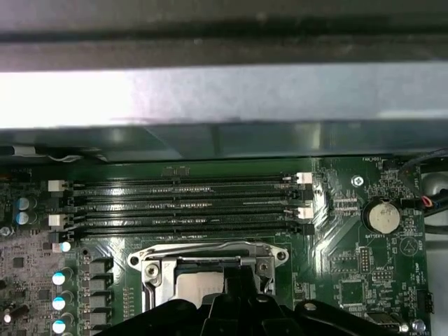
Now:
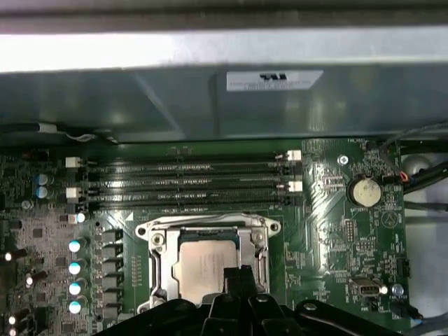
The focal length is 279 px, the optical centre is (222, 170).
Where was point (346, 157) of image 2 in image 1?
[360, 178]
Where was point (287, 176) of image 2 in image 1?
[296, 200]
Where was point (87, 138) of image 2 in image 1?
[71, 159]
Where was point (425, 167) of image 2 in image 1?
[446, 187]
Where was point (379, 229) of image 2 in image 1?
[398, 257]
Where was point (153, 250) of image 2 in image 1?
[147, 283]
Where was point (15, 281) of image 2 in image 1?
out of view
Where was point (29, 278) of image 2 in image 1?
[7, 315]
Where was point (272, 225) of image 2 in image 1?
[279, 254]
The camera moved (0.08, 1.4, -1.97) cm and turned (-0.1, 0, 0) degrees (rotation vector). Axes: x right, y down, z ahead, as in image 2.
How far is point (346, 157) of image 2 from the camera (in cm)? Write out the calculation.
Match in image 1: (360, 178)
Lens distortion: small
Corrected for the turn = (360, 178) rotated by (0.1, 0, 0) degrees = (360, 178)
Disparity in y = 178 - 157 = 21 px
Pixels from centre = 178 - 170 = 8 px
Depth = (focal length · move down - pixels from centre · move ahead) / disparity = (279 · 1.4 - 8 · (-1.97)) / 21 = (390.6 - (-15.76)) / 21 = 406.36 / 21 = 19.4 cm
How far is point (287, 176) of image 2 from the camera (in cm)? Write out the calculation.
Match in image 1: (296, 200)
Lens distortion: small
Corrected for the turn = (296, 200) rotated by (0.1, 0, 0) degrees = (296, 200)
Disparity in y = 200 - 176 = 24 px
Pixels from centre = 200 - 170 = 30 px
Depth = (focal length · move down - pixels from centre · move ahead) / disparity = (279 · 1.4 - 30 · (-1.97)) / 24 = (390.6 - (-59.1)) / 24 = 449.7 / 24 = 18.7 cm
